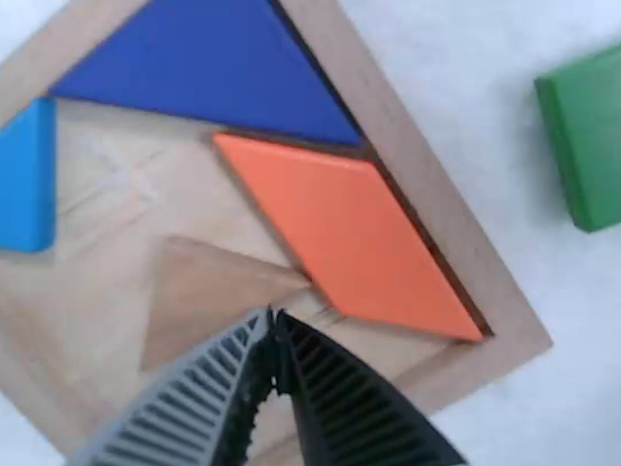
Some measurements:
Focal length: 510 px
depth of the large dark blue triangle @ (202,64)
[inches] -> 4.1 inches.
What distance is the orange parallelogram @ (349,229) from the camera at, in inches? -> 4.3 inches.
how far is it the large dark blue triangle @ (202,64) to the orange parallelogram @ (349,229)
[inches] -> 1.8 inches.
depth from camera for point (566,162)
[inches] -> 4.2 inches.
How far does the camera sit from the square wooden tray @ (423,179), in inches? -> 4.2 inches.
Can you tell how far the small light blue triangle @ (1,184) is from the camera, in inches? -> 4.4 inches.
